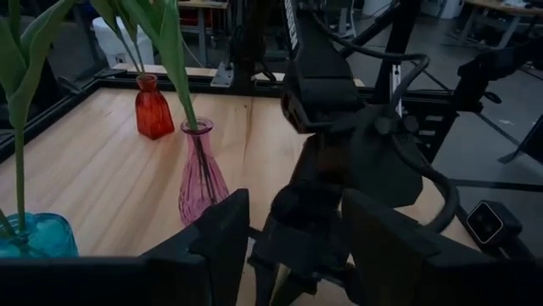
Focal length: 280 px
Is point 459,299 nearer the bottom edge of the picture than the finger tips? Yes.
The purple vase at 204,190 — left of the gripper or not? Yes.
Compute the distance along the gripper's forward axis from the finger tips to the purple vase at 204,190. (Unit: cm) That'd be 21.2 cm.
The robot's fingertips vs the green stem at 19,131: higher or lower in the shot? In the shot, the robot's fingertips appear lower than the green stem at 19,131.
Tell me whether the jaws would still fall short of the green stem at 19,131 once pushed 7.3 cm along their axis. Yes.
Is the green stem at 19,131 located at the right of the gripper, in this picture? No.
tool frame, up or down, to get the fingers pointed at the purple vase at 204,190 Go down.
